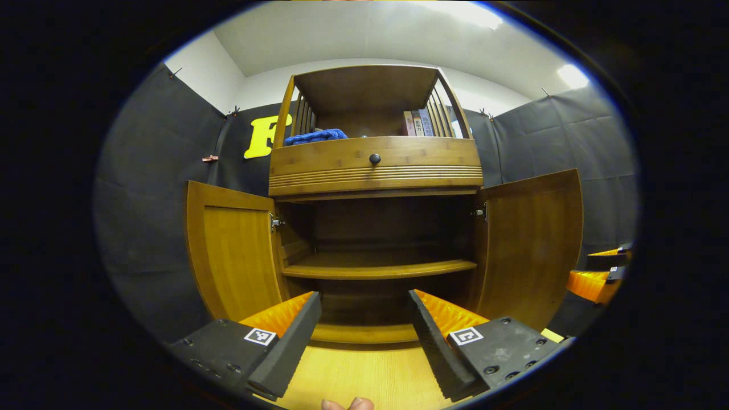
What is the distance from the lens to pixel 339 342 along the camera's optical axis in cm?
45.5

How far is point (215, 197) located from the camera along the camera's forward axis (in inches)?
8.46

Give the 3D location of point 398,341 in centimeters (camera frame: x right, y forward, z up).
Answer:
(11.6, 44.1, -50.5)

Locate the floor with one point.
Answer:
(364,376)

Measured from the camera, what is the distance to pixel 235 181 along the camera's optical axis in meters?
0.851

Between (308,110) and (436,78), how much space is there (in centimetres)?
59.4

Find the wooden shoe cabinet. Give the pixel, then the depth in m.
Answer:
(376, 171), 0.425 m

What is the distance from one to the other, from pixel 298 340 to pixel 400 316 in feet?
2.271

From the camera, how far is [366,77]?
554 mm

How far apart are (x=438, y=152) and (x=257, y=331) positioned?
48.9 centimetres

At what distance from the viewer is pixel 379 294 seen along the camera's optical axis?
813 millimetres

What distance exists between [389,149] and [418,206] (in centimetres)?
45.5

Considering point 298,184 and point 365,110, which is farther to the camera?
point 365,110

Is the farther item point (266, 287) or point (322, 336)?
point (322, 336)

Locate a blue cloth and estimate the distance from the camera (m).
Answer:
[316,136], 0.487 m

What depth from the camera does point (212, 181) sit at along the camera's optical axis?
79.8 cm

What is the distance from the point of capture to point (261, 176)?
2.858ft

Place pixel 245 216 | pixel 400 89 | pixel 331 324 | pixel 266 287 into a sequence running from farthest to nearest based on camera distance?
1. pixel 400 89
2. pixel 331 324
3. pixel 266 287
4. pixel 245 216

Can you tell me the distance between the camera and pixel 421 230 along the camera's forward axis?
2.642 ft

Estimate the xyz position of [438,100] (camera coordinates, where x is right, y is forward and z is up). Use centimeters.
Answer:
(32.5, 61.4, 53.1)
